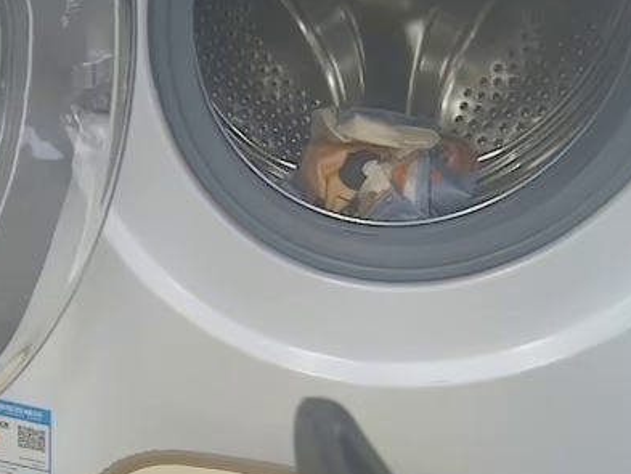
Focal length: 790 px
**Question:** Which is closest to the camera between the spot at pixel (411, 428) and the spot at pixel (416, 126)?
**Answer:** spot at pixel (411, 428)

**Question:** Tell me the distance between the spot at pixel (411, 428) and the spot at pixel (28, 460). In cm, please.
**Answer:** 31.9

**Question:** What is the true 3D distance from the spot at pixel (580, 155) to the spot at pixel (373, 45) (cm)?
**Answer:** 34.3

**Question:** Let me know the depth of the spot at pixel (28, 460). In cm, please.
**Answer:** 62.5

